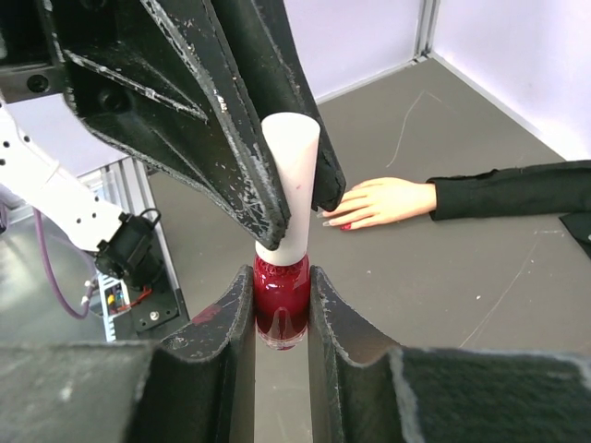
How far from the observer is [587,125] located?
61.4 cm

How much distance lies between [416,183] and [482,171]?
0.397ft

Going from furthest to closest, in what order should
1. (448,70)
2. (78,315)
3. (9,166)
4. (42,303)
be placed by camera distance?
1. (448,70)
2. (42,303)
3. (78,315)
4. (9,166)

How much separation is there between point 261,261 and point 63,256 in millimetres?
694

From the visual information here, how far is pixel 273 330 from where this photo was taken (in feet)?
0.412

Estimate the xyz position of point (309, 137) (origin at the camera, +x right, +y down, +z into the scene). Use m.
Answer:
(0.004, -0.022, 0.090)

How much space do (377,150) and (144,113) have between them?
2.111ft

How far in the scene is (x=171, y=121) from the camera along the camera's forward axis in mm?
104

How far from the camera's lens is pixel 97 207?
47.0cm

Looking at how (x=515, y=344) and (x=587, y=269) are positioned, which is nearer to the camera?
(x=515, y=344)

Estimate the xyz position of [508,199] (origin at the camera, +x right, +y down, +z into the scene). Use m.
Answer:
(0.338, -0.039, 0.570)

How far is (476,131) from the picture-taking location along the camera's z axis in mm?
705

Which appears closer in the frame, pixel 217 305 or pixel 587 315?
pixel 217 305

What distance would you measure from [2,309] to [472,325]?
764 millimetres

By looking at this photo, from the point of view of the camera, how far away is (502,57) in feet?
2.340

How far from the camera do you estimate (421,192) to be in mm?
593

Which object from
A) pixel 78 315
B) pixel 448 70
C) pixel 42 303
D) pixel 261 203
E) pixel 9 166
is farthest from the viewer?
pixel 448 70

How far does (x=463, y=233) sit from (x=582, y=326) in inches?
7.77

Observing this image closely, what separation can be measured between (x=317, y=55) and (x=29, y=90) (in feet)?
2.580

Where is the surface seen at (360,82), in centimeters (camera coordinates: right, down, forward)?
(15.1, -32.8, 83.3)

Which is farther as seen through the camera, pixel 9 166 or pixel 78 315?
pixel 78 315

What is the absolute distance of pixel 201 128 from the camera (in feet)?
0.308

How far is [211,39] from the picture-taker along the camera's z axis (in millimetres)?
81
